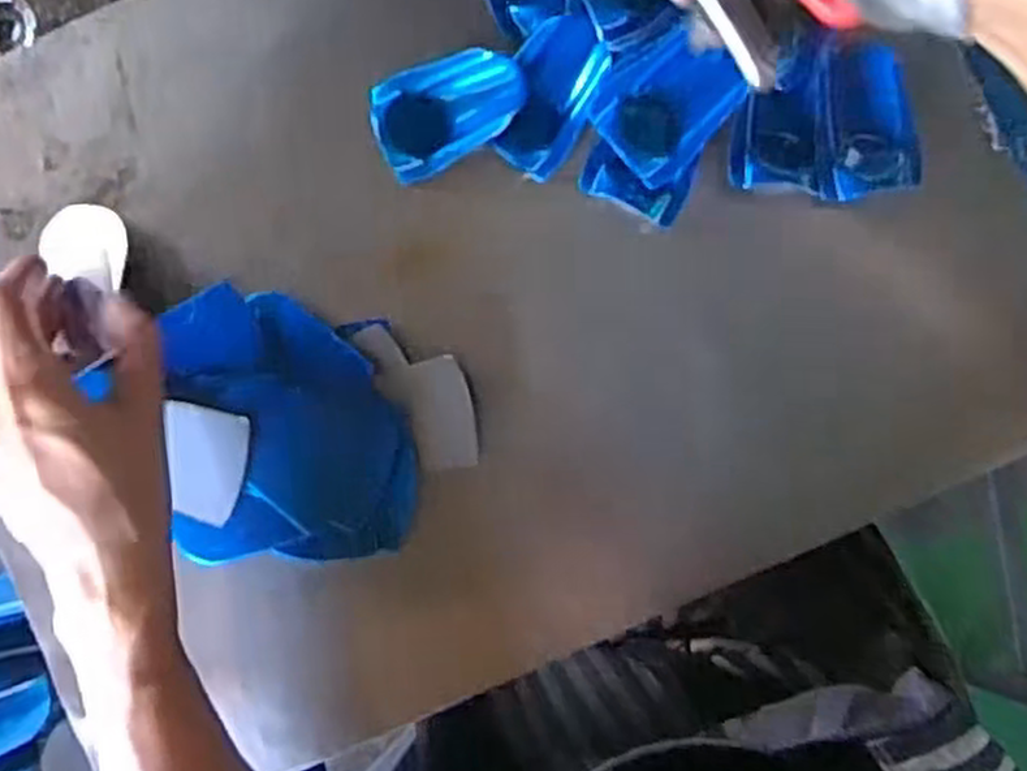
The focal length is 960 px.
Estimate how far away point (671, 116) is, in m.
0.383
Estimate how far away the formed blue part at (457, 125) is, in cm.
41.5
